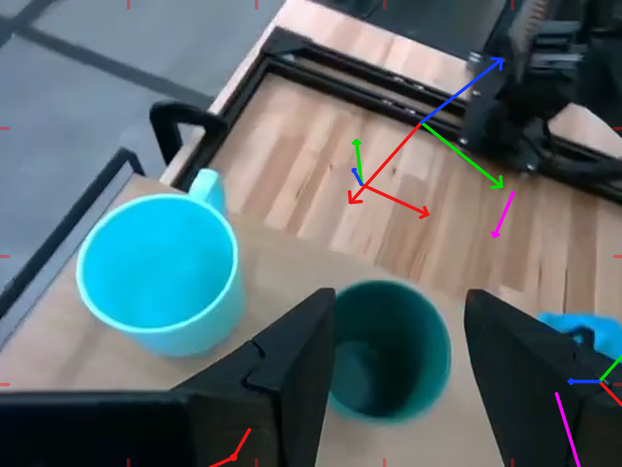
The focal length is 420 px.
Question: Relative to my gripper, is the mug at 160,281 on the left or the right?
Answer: Left, that's it.

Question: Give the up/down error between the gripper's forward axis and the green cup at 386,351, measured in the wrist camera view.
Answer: Jog 5.4 in down.

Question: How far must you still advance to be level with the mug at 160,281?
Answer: Still 7.5 in.

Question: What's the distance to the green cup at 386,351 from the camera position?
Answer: The depth is 12.7 in.

